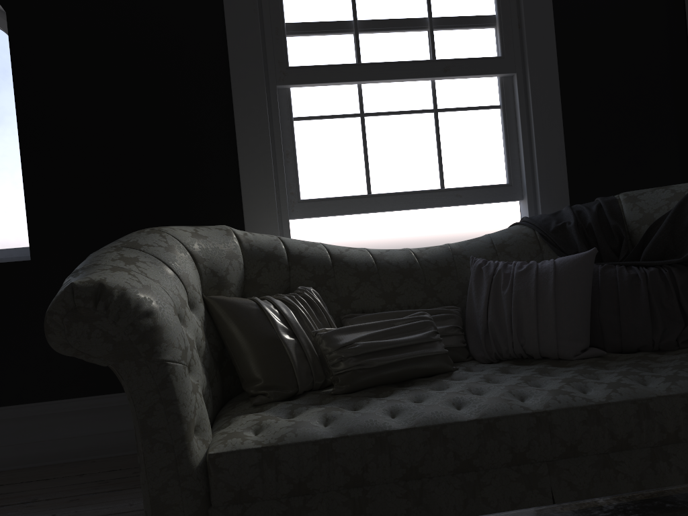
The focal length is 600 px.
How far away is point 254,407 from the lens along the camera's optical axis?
207 cm

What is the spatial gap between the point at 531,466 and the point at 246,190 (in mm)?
2020

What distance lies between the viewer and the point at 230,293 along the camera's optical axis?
240 centimetres

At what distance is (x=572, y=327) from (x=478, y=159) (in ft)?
4.58

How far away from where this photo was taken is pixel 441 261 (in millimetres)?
2801

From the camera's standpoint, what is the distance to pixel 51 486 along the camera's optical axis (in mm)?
2781

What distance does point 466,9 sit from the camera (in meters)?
3.38

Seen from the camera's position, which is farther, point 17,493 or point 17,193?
point 17,193

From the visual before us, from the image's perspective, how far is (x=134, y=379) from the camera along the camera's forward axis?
1.62 meters

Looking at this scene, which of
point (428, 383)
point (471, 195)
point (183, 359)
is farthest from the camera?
point (471, 195)

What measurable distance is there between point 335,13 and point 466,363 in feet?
6.73

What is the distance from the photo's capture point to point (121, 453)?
3.17m

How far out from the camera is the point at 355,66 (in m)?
3.27

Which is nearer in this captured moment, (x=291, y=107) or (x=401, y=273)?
(x=401, y=273)

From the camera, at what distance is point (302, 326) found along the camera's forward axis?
2.31 metres

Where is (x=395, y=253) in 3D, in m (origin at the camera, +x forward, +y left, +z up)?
(2.84, -0.24, 0.08)

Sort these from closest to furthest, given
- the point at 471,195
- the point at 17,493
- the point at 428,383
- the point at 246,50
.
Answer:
1. the point at 428,383
2. the point at 17,493
3. the point at 246,50
4. the point at 471,195

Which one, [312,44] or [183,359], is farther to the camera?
[312,44]

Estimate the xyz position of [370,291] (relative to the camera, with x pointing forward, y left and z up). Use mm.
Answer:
(2672, -119, -99)

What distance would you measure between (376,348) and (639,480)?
93 cm

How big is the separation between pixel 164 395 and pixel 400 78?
7.63 ft

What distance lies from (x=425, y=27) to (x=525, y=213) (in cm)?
120

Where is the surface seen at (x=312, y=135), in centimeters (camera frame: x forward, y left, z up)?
(332, 17, 75)
